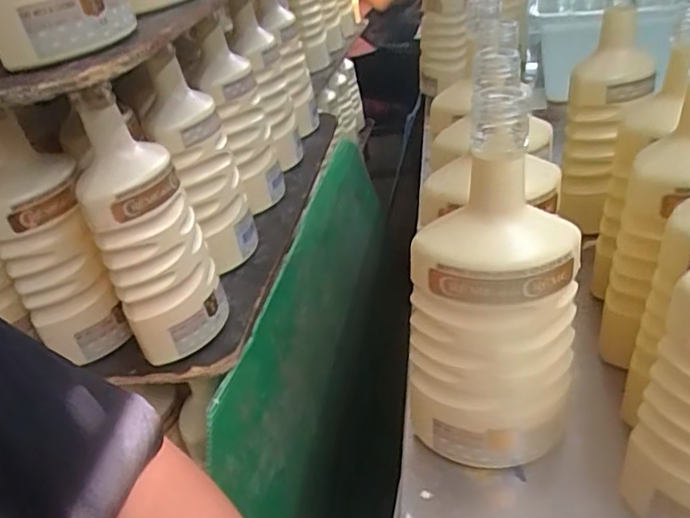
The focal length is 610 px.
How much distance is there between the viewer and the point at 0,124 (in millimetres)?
468

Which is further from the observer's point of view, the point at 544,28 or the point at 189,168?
the point at 544,28

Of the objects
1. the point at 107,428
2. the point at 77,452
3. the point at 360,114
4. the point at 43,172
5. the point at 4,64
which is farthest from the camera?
the point at 360,114

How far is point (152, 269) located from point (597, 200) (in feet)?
1.431

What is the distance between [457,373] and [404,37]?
0.994 metres

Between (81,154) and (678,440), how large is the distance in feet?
1.719

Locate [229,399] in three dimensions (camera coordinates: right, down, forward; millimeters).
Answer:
(-102, 124, 536)

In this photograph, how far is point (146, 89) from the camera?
1.943 ft

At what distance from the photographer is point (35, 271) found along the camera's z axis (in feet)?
1.632

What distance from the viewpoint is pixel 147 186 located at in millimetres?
467

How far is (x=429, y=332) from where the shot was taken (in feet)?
1.287

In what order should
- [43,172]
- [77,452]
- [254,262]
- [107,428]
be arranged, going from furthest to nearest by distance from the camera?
[254,262] → [43,172] → [107,428] → [77,452]

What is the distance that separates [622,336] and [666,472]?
5.72 inches

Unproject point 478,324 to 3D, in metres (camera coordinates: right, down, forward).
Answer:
(0.081, 0.040, 0.367)

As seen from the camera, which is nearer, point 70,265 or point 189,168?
point 70,265

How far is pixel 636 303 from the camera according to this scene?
17.85 inches

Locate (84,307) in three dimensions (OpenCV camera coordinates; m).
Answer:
(-0.235, 0.043, 0.546)

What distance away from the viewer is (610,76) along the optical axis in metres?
0.546

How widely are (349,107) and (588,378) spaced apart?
0.937 metres

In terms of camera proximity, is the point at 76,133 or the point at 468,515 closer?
the point at 468,515

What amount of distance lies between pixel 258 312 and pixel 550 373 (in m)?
0.299

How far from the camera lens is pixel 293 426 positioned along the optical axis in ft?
2.115

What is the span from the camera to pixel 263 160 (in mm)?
729
